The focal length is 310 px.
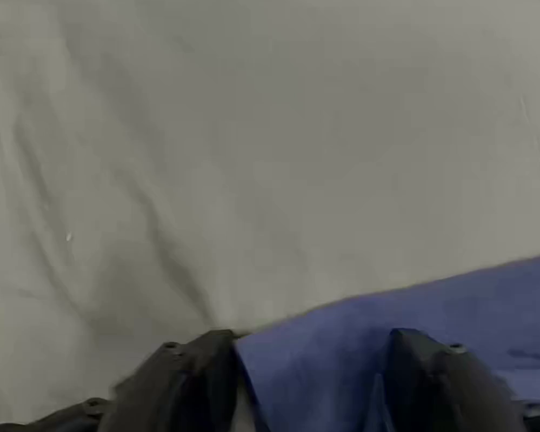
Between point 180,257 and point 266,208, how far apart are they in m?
0.040

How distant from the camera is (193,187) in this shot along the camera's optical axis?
128mm

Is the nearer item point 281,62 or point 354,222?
point 354,222

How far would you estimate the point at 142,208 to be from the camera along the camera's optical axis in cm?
12.4

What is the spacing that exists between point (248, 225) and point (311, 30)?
0.146 metres

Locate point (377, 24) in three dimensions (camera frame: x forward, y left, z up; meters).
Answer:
(0.193, -0.078, 0.146)

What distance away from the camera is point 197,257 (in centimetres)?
11.7

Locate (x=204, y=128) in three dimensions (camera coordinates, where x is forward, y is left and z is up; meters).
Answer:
(0.141, 0.032, 0.041)

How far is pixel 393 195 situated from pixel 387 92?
0.070 meters

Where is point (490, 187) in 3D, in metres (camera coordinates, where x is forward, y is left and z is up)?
(0.136, -0.117, 0.014)

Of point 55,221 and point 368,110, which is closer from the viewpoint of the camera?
point 55,221

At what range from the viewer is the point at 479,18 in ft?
0.751

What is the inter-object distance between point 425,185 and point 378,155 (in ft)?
0.088

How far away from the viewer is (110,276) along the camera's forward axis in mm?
114

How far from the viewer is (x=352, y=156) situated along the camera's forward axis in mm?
139

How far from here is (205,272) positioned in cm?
11.5

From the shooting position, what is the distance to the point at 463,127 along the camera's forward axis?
15.3 cm

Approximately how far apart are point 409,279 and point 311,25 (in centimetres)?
17.5

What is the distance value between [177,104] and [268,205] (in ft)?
0.240

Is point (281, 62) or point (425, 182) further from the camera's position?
point (281, 62)

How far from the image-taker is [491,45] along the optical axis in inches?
8.03
